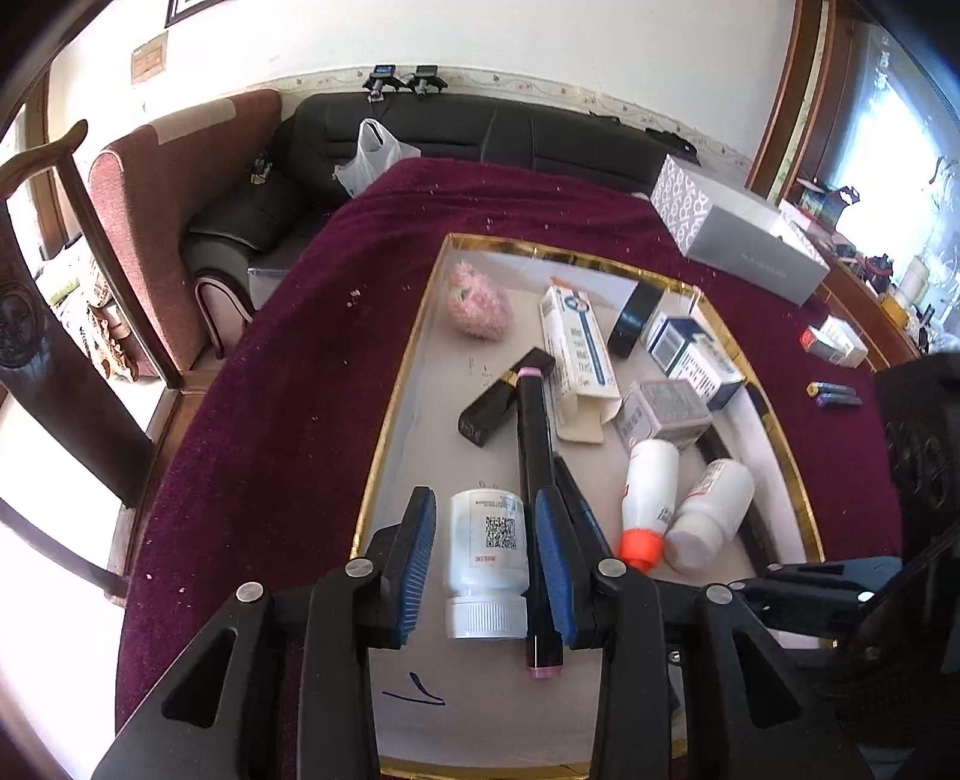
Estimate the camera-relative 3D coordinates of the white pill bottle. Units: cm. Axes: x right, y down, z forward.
[0.2, 5.3, 11.8]
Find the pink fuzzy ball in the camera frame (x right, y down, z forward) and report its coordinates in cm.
[-0.1, -6.0, 21.3]
